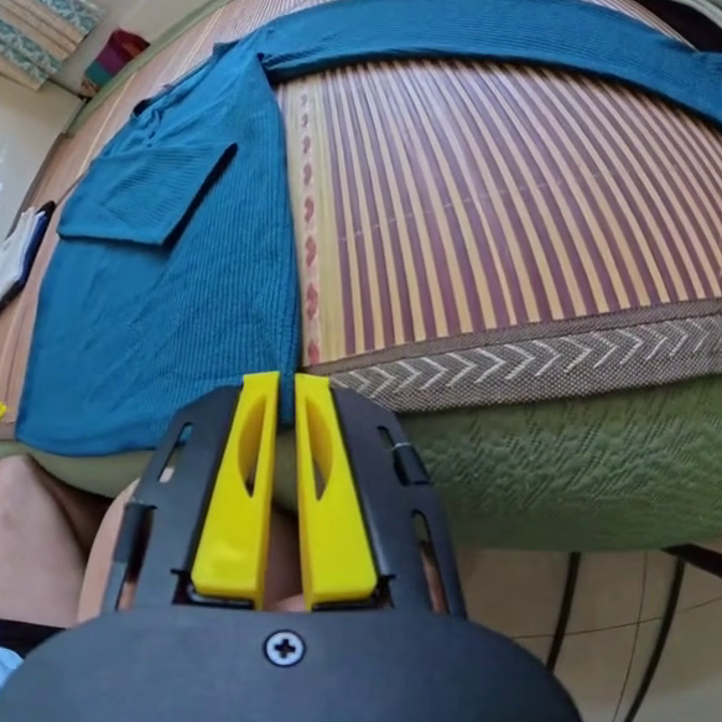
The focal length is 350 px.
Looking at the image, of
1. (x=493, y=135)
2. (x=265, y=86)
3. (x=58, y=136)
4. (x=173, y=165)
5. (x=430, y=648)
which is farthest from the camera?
(x=58, y=136)

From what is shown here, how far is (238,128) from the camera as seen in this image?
0.339 meters

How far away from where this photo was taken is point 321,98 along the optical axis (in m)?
0.300

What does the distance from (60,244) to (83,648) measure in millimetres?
808

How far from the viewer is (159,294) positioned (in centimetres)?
32.0

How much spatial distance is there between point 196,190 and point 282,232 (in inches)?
6.90

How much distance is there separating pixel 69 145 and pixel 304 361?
185.2 cm

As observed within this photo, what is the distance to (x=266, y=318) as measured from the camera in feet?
0.767

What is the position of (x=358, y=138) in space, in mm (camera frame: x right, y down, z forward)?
(5, -183, 257)

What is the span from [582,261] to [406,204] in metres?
0.113

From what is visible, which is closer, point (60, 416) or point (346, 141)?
point (346, 141)

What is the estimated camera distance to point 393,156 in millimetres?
236

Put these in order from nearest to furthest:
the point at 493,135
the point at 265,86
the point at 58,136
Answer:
1. the point at 493,135
2. the point at 265,86
3. the point at 58,136

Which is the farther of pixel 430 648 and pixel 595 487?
pixel 595 487

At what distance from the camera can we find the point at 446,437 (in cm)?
18.1

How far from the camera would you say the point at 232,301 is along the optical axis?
0.262 m

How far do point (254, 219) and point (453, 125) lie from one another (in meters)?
0.177

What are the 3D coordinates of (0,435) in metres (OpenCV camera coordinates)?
(-0.771, 0.156, 0.472)

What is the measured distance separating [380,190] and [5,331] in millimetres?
1129

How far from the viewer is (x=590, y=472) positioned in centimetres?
15.7

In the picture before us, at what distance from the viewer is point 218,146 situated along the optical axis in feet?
1.123

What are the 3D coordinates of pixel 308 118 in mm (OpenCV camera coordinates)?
(-41, -241, 297)

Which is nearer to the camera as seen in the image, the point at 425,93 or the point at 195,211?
the point at 425,93
